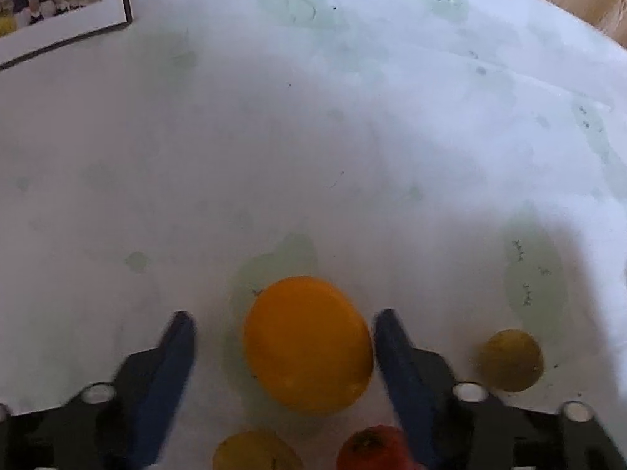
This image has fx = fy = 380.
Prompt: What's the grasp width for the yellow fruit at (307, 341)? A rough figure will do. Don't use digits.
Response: four centimetres

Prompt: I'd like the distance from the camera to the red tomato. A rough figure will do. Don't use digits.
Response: ten centimetres

